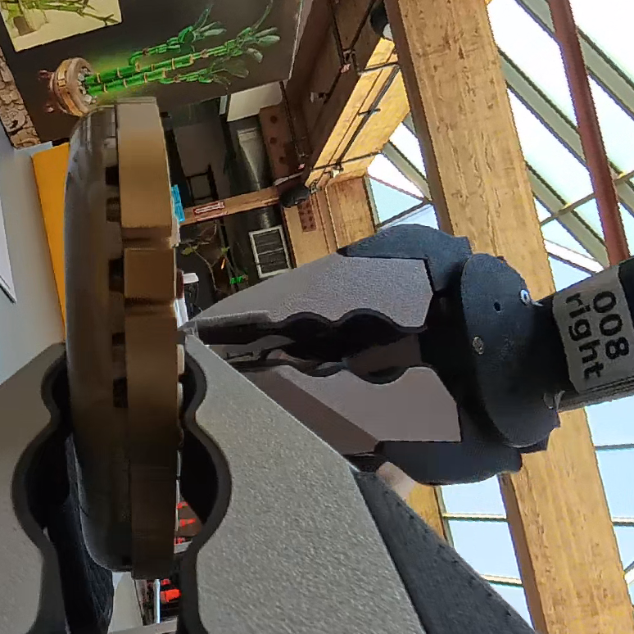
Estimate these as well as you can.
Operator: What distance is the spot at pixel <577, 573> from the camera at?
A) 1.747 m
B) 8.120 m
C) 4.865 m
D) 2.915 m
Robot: C)
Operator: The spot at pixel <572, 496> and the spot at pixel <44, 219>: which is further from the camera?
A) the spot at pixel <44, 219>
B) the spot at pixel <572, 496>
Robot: B)
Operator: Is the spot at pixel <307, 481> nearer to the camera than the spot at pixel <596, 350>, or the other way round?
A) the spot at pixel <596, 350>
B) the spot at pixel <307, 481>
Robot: B)
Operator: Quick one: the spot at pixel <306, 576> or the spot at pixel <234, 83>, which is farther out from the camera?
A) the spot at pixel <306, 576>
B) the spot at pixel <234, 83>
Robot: B)
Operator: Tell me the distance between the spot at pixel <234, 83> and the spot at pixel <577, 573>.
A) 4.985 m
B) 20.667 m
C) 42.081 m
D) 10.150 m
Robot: A)
